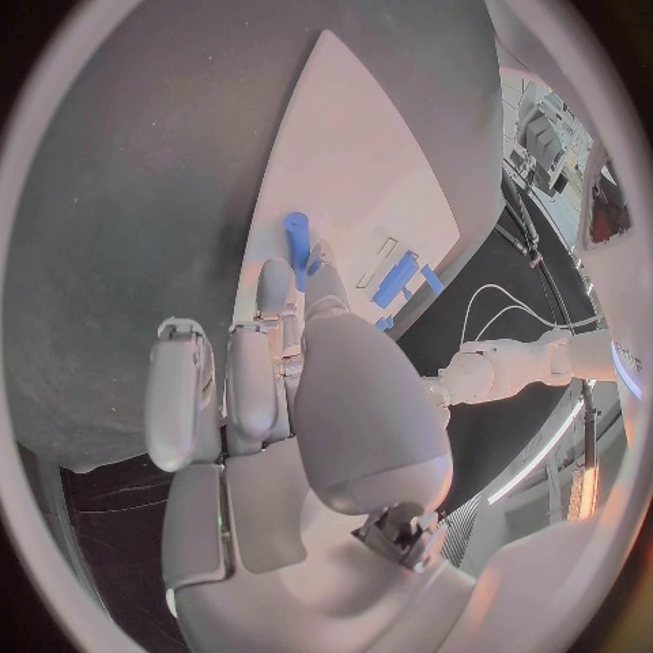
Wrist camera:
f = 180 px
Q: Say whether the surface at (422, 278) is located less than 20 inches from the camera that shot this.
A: Yep
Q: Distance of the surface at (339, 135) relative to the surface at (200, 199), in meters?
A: 0.078
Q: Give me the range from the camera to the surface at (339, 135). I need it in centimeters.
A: 8.0
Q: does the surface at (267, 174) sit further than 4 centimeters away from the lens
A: Yep
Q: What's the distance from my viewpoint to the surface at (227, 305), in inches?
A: 5.2
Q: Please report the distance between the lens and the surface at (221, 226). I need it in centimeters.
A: 8.9
